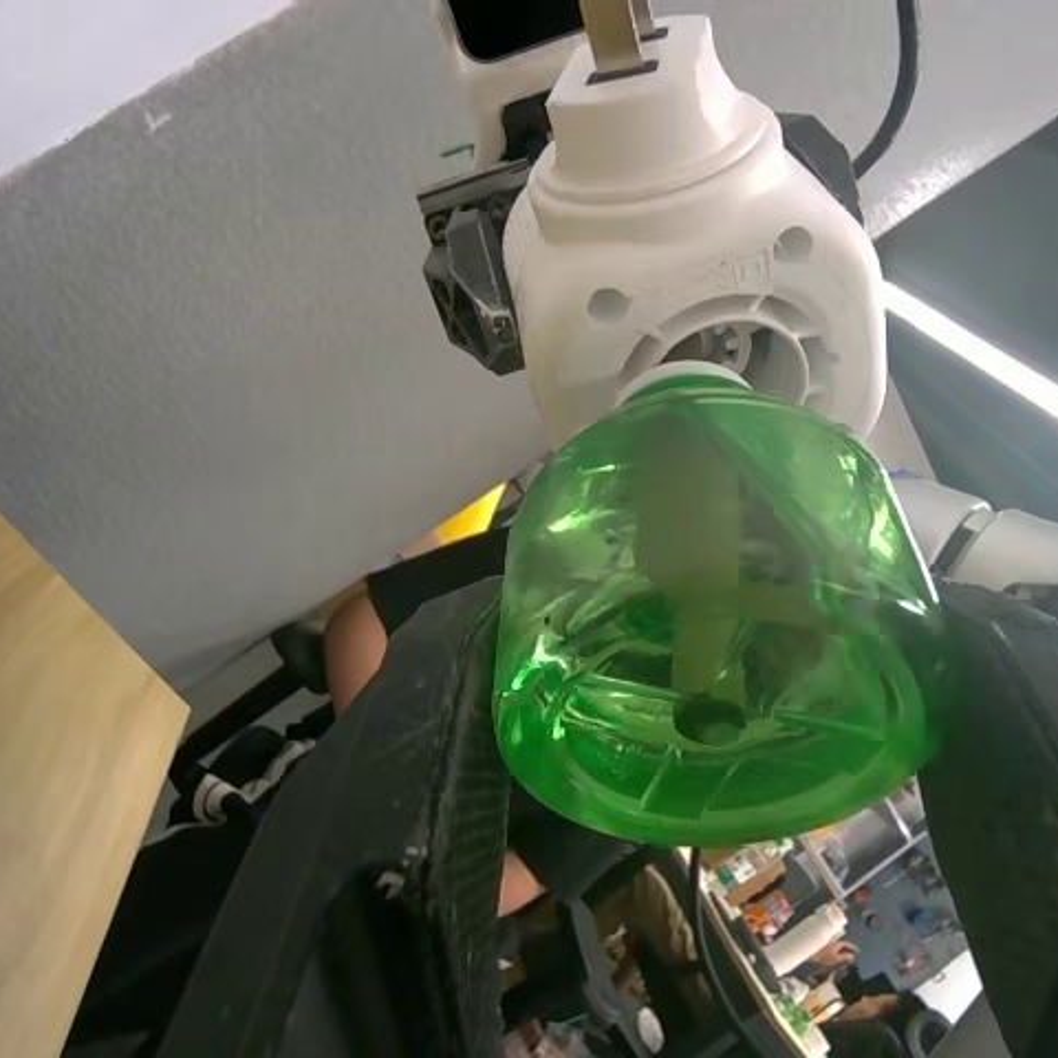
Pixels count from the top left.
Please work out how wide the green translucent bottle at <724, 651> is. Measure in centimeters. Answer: approx. 4.0cm
